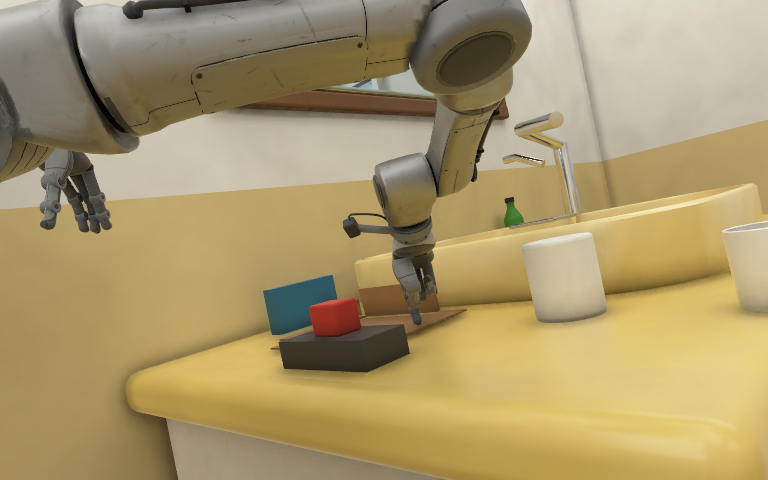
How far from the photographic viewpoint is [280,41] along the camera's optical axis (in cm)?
38.0

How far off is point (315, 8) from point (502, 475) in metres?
0.391

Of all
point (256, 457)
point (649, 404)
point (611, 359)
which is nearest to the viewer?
point (649, 404)

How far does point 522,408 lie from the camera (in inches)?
17.03

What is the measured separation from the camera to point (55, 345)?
94.9 cm

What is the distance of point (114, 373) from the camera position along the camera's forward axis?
3.313 feet

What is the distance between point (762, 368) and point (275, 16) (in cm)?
45.8

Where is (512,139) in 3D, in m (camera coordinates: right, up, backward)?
(0.530, 0.415, -2.191)

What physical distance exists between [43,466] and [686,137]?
274.1 centimetres

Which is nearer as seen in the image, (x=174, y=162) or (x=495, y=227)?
(x=174, y=162)

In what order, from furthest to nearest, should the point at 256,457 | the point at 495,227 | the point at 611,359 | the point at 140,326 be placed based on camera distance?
the point at 495,227 > the point at 140,326 > the point at 256,457 > the point at 611,359

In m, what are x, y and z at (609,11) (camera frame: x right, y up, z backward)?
(1.144, 1.159, -2.693)

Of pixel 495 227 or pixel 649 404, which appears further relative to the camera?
pixel 495 227

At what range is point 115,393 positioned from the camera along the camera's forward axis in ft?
3.301

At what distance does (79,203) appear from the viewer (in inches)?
32.84

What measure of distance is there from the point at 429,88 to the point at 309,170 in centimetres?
99.5

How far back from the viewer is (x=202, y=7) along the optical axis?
37.4cm

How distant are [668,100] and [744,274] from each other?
2339 mm

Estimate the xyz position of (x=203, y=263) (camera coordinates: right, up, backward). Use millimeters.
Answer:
(-397, -52, -1167)

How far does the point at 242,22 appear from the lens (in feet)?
1.226

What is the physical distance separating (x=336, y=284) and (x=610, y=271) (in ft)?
2.526

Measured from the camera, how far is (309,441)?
61.8 centimetres

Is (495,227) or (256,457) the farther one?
(495,227)
